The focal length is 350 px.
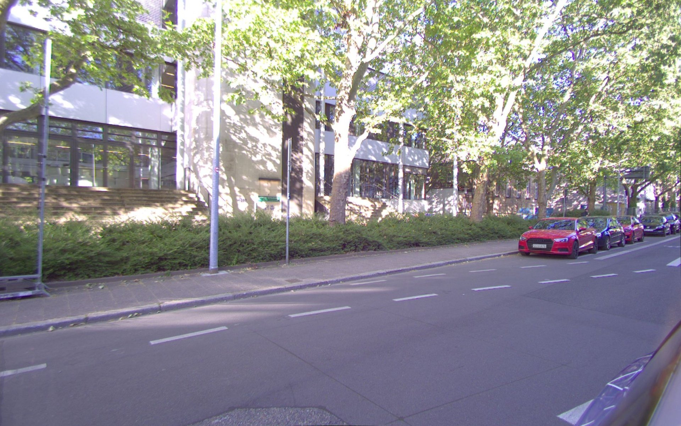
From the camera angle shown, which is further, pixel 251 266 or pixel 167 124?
pixel 167 124

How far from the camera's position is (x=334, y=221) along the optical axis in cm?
1150

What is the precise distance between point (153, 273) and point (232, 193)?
9.76m

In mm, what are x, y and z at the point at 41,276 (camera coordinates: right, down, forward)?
(-4926, 1079, 5888)

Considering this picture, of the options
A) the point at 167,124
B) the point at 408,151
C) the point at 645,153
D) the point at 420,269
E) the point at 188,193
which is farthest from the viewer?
the point at 645,153

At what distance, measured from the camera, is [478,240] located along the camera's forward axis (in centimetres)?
1579

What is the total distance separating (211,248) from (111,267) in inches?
76.0

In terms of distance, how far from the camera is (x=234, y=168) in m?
16.9

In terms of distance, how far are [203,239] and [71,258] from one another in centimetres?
271

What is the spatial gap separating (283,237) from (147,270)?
3.43m

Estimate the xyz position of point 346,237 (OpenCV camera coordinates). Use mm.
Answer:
(321, 842, 10837)

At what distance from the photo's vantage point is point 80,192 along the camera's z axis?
44.1 feet

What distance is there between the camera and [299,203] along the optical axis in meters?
19.3

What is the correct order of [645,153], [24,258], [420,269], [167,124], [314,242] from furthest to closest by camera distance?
[645,153] > [167,124] > [314,242] > [420,269] > [24,258]

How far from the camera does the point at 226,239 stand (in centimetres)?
914

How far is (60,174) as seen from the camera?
1669 centimetres

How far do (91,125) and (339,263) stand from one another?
19587mm

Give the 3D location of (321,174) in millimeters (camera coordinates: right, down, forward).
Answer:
(-857, -2029, 21464)

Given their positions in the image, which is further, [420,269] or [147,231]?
[420,269]

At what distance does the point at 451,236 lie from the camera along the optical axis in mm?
14683

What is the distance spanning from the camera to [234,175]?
1685 cm

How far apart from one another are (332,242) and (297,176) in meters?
9.23

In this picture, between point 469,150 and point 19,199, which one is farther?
point 469,150
